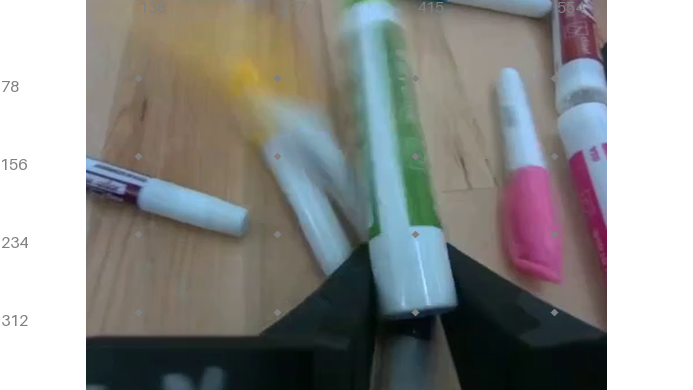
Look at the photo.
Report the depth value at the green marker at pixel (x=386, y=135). 9.6 cm
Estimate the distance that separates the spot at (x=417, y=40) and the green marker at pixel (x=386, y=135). 8.6 cm
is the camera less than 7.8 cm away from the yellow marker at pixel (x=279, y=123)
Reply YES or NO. NO
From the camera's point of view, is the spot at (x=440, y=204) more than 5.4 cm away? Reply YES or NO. YES
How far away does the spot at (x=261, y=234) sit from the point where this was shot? 11.6 cm
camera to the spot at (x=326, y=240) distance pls 10.7 cm
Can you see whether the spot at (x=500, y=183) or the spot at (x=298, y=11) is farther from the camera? The spot at (x=298, y=11)
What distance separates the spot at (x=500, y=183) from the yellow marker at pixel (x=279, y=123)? 8.0 cm
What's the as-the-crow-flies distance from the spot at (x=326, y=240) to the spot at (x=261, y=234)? 2.2 cm
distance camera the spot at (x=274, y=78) 14.4 cm
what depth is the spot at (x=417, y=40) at 16.0 cm
